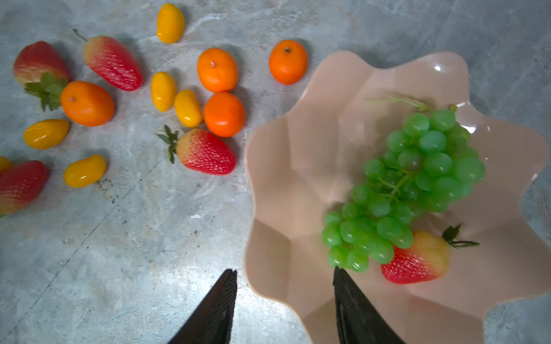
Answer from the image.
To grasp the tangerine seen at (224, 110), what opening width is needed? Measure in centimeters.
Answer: 4.2 cm.
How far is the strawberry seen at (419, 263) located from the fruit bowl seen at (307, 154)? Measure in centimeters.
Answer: 13.5 cm.
